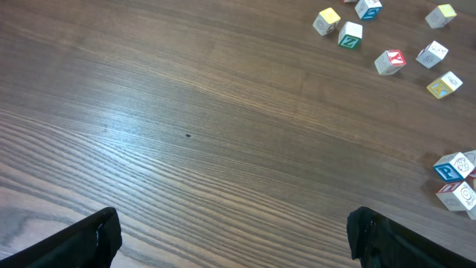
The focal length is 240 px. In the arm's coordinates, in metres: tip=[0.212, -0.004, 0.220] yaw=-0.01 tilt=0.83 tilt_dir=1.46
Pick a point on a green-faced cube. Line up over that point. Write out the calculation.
Green-faced cube: at (351, 32)
Spot straight below the gripper: (216, 224)
Gap right in the image ≈ 0.220 m
Gap up in the image ≈ 0.315 m
Image right, in the arm's axes = (cos(yaw), sin(yaw)) = (cos(-0.01), sin(-0.01)) = (1.000, -0.010)
Image up, in the arm's axes = (-sin(yaw), cos(yaw)) = (0.010, 1.000)
Move = gap right × image right + gap up × image up = 0.220 × (1.000, -0.010) + 0.315 × (0.010, 1.000) = (0.223, 0.313) m
New position = tip + move = (0.212, -0.004) + (0.223, 0.313) = (0.435, 0.309) m
Length of the move = √(0.223² + 0.313²) = 0.384 m
Lined up before the move (within 0.02 m)? 0.384 ≥ 0.02, so no
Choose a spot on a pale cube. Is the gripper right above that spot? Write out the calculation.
Pale cube: at (457, 194)
Spot straight below the gripper: (216, 224)
Gap right in the image ≈ 0.333 m
Gap up in the image ≈ 0.041 m
Image right, in the arm's axes = (cos(yaw), sin(yaw)) = (cos(-0.01), sin(-0.01)) = (1.000, -0.010)
Image up, in the arm's axes = (-sin(yaw), cos(yaw)) = (0.010, 1.000)
Move = gap right × image right + gap up × image up = 0.333 × (1.000, -0.010) + 0.041 × (0.010, 1.000) = (0.333, 0.038) m
New position = tip + move = (0.212, -0.004) + (0.333, 0.038) = (0.545, 0.034) m
Length of the move = √(0.333² + 0.038²) = 0.335 m
Lined up (within 0.02 m)? 0.335 ≥ 0.02, so no
